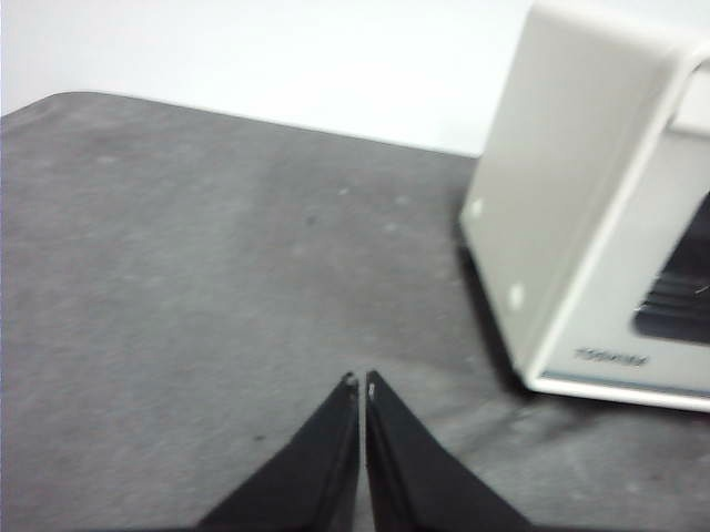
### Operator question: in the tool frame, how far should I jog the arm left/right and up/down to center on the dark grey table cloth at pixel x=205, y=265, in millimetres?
The in-plane displacement from the gripper axis to the dark grey table cloth at pixel x=205, y=265 amounts to 116 mm to the left and 57 mm down.

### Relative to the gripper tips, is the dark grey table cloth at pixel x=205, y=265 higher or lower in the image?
In the image, the dark grey table cloth at pixel x=205, y=265 appears higher than the gripper tips.

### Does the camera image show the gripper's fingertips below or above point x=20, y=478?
The gripper's fingertips appear above point x=20, y=478 in the camera image.

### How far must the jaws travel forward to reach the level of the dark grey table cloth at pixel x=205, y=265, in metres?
The forward offset of the dark grey table cloth at pixel x=205, y=265 from the gripper's fingertips along the approach axis is 0.241 m.

